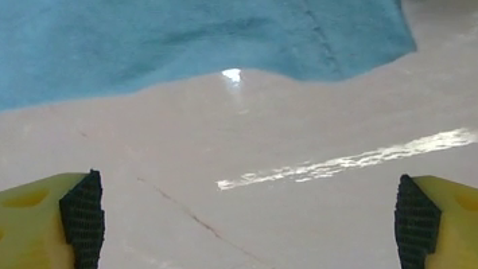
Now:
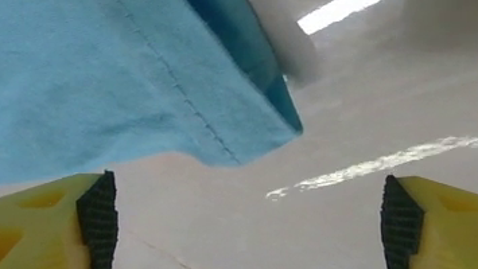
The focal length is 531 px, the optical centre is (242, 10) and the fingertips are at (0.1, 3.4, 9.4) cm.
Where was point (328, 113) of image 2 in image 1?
[434, 36]
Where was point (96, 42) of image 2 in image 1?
out of view
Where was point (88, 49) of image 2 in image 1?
out of view
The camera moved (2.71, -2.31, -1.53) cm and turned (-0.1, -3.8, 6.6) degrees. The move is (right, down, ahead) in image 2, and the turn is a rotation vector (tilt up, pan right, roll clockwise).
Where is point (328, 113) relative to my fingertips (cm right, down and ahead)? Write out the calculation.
Same point in image 1: (434, 36)
Lens distortion: small
Without the rotation = (434, 36) rotated by (0.1, 3.8, -6.6) degrees = (477, 11)
Shift in x = 477 - 328 = 149 px
Pixels from centre = 477 - 242 = 235 px
Depth = (focal length × move right - pixels from centre × move ahead) / shift = (531 × 2.71 - 235 × (-1.53)) / 149 = (1439.01 - (-359.55)) / 149 = 1798.56 / 149 = 12.1 cm
Right of the camera = (x - centre x) × depth / focal length = (328 - 242) × 12.1 / 531 = 2.0 cm
Down from the camera = (y - centre y) × depth / focal length = (113 - 10) × 12.1 / 531 = 2.3 cm
From the fingertips = (right, down, depth) - fingertips = (2.0, 2.3, 12.1) - (0.1, 3.4, 9.4) = (1.9, -1.1, 2.7) cm
If I closed now, would that point be between the fingertips? no
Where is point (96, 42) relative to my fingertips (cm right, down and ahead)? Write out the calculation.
Same point in image 1: out of view, so can't triangulate
Depth by eye ≈ 12.4 cm
Right of the camera = (x - centre x) × depth / focal length = (96 - 242) × 12.4 / 531 = -3.4 cm
Down from the camera = (y - centre y) × depth / focal length = (42 - 10) × 12.4 / 531 = 0.7 cm
From the fingertips = (right, down, depth) - fingertips = (-3.4, 0.7, 12.4) - (0.1, 3.4, 9.4) = (-3.5, -2.7, 3.0) cm
If I closed now, would that point be between the fingertips? no
